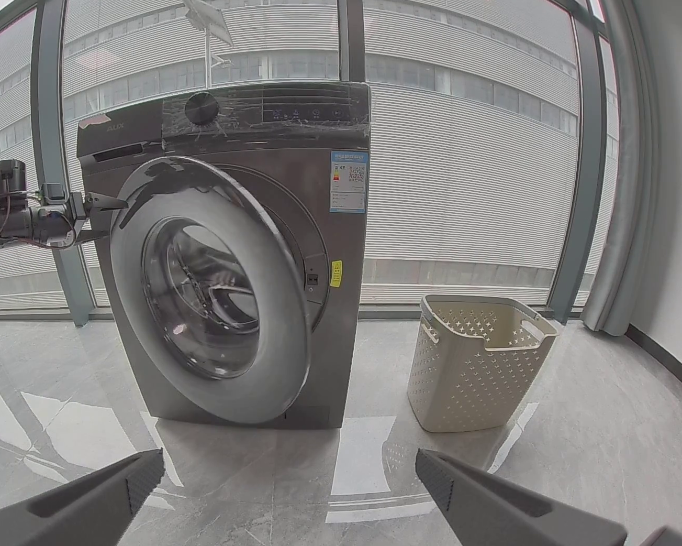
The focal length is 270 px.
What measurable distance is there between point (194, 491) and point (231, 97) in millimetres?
847

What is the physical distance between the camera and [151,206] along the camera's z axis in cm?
42.7

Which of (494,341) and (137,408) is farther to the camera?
(494,341)

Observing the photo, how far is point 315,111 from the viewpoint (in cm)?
44.2

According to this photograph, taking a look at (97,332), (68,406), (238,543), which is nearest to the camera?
(238,543)

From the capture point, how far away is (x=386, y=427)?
0.741 metres

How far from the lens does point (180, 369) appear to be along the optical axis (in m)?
0.551

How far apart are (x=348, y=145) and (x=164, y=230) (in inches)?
15.11

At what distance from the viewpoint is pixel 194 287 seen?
534mm

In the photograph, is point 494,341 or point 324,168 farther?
point 494,341

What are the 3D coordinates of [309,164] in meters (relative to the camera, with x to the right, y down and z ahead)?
(-0.051, -0.193, 0.474)

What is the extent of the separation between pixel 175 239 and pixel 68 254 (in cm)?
117.4

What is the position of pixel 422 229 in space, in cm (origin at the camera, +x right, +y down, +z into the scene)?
(39.8, -21.7, 134.9)

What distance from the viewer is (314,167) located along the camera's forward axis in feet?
1.567

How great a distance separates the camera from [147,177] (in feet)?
1.340

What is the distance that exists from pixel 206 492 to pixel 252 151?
29.58 inches

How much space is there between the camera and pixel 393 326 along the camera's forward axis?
1366 mm
